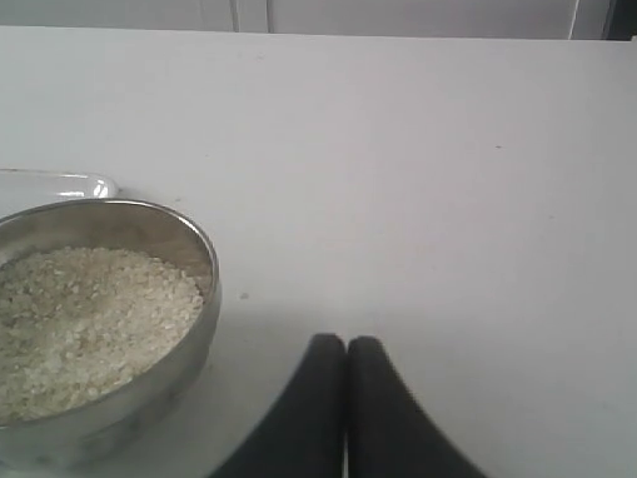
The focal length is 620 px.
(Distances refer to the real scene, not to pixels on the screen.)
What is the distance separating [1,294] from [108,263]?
5.1 centimetres

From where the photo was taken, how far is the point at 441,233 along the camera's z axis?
422mm

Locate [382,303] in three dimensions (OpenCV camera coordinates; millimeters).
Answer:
(38, 38, 367)

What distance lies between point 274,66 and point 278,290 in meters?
0.362

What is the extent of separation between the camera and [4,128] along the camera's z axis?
0.559m

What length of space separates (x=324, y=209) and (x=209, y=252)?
0.159 metres

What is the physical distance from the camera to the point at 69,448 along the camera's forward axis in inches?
10.04

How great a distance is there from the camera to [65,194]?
0.467m

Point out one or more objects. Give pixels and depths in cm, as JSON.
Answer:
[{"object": "bowl", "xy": [158, 374], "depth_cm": 26.0}]

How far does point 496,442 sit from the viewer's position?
295 millimetres

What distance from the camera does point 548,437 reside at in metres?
0.299

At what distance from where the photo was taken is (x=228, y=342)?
345mm

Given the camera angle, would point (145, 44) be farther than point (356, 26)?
No

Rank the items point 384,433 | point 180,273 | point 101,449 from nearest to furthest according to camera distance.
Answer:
1. point 384,433
2. point 101,449
3. point 180,273

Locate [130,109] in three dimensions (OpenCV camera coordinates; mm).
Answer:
(-176, -122, 585)

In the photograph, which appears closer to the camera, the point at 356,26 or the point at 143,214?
the point at 143,214

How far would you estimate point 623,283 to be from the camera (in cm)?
38.7

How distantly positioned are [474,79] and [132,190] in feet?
1.192
